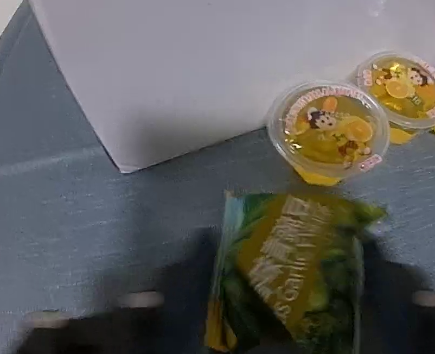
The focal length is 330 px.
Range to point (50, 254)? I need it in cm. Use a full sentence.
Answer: Relative to the camera, point (50, 254) sits at a depth of 13.7 cm.
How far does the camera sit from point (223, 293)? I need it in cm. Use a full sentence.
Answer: Judging by eye, point (223, 293) is 9.8 cm from the camera.
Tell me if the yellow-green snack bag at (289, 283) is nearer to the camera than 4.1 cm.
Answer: No
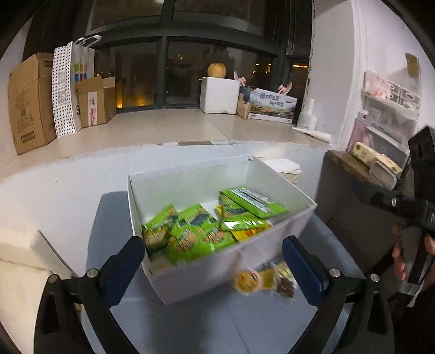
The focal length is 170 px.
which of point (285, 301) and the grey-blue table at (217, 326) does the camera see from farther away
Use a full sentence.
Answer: Looking at point (285, 301) and the grey-blue table at (217, 326), the one further back is point (285, 301).
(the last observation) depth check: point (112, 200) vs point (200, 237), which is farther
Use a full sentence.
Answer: Of point (112, 200) and point (200, 237), the one farther from the camera is point (112, 200).
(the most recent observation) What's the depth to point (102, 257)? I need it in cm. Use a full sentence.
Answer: Relative to the camera, point (102, 257) sits at a depth of 25.1 cm.
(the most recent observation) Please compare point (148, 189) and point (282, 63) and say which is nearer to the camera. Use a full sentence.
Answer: Of point (148, 189) and point (282, 63), the lower depth value goes to point (148, 189).
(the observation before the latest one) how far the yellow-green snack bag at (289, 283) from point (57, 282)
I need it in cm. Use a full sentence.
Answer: Measured in 3D, the distance from the yellow-green snack bag at (289, 283) to point (57, 282) is 10.0 cm.
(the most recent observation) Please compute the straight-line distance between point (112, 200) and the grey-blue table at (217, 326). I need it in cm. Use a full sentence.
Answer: Taking depth into account, point (112, 200) and the grey-blue table at (217, 326) are 38.5 cm apart.
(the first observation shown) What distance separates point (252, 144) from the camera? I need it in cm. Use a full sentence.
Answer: Point (252, 144) sits 15.4 cm from the camera.
